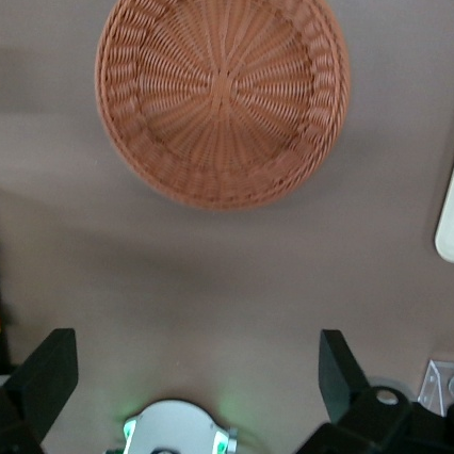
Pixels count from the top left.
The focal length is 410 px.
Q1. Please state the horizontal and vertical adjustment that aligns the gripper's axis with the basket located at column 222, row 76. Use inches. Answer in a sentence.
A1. The sideways and vertical offset from the gripper's axis to the basket located at column 222, row 76 is 0.1 in to the right and 5.9 in up.

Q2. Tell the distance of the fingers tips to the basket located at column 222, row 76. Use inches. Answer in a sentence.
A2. Distance from the claw tips to the basket located at column 222, row 76 is estimated at 16.1 in.

